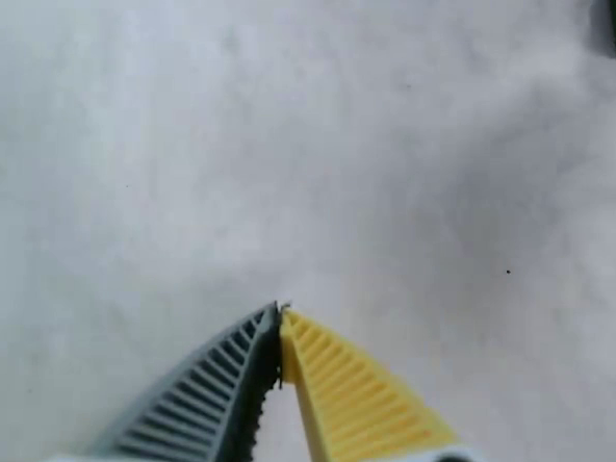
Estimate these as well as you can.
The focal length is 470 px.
Check which of the spot at pixel x=310, y=334 and the spot at pixel x=436, y=72 is farther from the camera.
=> the spot at pixel x=436, y=72
Work out how far the spot at pixel x=293, y=99 is from the camera's viewpoint.
=> about 15.8 centimetres
Camera-to-spot at pixel x=221, y=211 range?
=> about 15.1 centimetres
Range to the spot at pixel x=431, y=171?
=> about 15.3 centimetres
Is the spot at pixel x=351, y=284 less than 20 centimetres from the camera? Write 1 for yes and 0 for no.
=> 1
How far is the spot at pixel x=82, y=395 from me, looking through this camera?
=> about 14.0 centimetres
